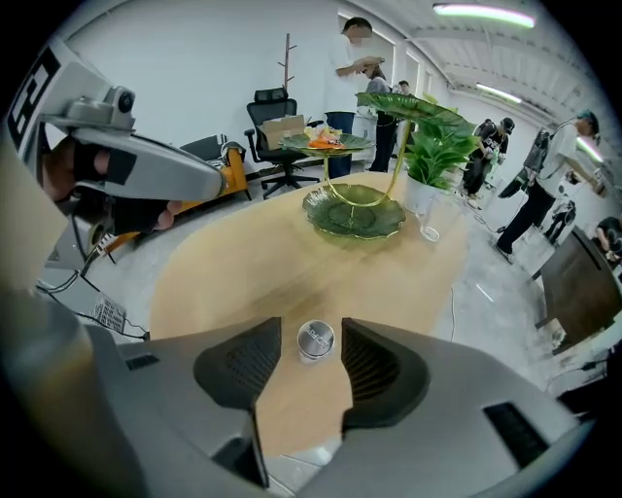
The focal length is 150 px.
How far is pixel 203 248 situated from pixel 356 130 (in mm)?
2127

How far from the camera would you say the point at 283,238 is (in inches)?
12.41

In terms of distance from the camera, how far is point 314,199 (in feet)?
1.221

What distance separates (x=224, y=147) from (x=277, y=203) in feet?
3.671

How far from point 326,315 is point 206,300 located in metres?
0.203

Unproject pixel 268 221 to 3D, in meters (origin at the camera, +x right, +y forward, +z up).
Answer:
(-0.105, 0.362, 0.066)

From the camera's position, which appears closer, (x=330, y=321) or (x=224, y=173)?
(x=330, y=321)

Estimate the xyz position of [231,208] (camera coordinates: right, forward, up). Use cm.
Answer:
(-76.0, 130.0, 37.3)

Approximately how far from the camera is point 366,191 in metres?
0.400

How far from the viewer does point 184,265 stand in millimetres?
266

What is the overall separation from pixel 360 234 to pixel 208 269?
0.306 meters

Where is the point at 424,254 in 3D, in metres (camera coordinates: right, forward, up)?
(0.250, 0.273, -0.016)

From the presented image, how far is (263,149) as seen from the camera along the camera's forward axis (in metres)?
1.283

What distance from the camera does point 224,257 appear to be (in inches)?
11.09

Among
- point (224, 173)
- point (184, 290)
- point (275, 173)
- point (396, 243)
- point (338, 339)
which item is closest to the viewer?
point (338, 339)

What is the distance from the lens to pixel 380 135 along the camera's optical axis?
1534 millimetres

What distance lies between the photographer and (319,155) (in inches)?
9.29

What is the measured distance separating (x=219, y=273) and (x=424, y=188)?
0.519 metres

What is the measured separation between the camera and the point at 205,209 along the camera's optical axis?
1.313 metres

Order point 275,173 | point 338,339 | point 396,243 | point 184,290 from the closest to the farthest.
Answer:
point 338,339 → point 184,290 → point 396,243 → point 275,173

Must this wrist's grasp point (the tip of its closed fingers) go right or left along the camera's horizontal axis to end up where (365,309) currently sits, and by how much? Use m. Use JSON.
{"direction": "right", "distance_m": 0.091}

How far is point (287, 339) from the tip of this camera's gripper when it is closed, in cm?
10.5

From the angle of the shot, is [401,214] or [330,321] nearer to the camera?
[330,321]

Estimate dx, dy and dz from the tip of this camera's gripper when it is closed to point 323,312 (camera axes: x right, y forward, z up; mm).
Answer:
(26, 97, -44)

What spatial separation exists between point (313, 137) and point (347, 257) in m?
0.249

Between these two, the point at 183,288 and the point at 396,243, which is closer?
the point at 183,288

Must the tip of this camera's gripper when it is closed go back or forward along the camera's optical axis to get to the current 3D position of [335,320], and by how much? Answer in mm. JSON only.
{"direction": "forward", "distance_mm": 89}
